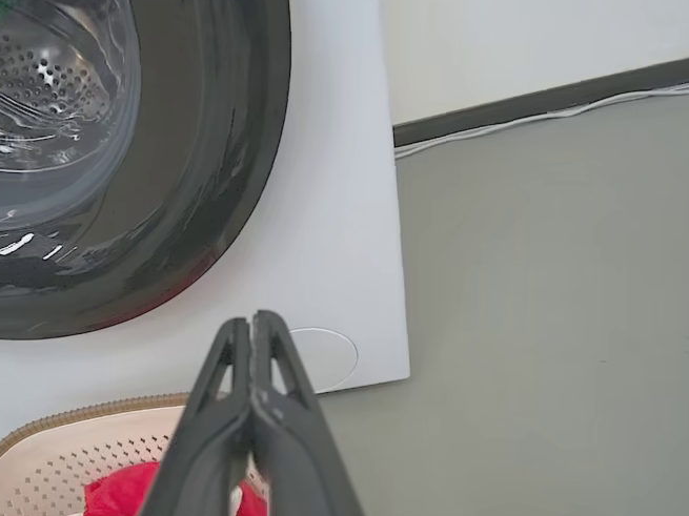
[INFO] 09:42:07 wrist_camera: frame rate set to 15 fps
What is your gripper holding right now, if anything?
Nothing, it looks empty.

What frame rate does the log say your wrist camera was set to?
The log says the wrist camera was set to 15 fps.

How far is the surface at <56, 306> from where the picture was taken?
approximately 0.416 m

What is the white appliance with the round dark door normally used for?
It is normally used for washing clothes.

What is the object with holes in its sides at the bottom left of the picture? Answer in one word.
Basket

